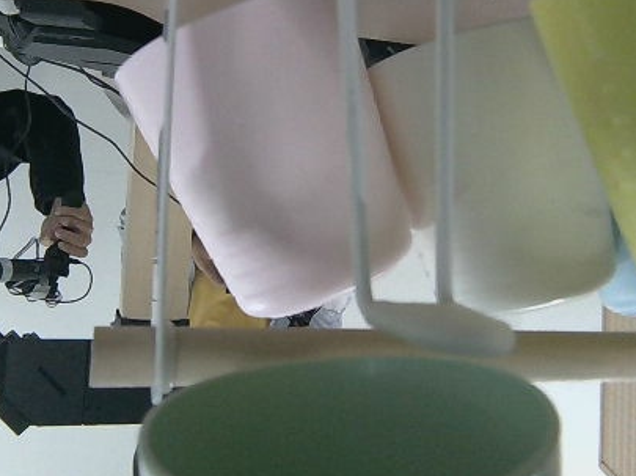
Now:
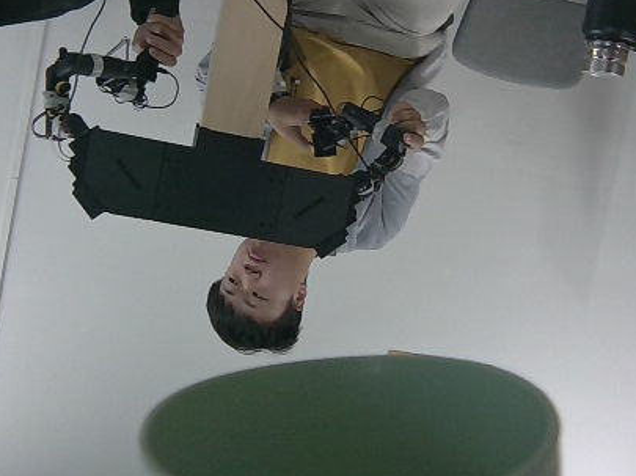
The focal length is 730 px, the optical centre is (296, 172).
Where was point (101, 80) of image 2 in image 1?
[11, 284]
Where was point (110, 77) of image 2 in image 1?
[21, 279]
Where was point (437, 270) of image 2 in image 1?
hidden
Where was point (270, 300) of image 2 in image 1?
hidden
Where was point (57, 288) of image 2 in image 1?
out of view
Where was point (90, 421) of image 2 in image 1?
out of view
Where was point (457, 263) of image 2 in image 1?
hidden
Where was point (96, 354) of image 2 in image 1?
out of view
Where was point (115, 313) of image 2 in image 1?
out of view
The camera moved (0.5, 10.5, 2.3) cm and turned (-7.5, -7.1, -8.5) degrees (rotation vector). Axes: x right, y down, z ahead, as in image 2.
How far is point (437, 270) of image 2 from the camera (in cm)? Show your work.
In image 1: hidden, so can't triangulate
Depth by eye ≈ 253.2 cm
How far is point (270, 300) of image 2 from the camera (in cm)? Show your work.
In image 1: hidden, so can't triangulate
Depth by eye ≈ 131.4 cm
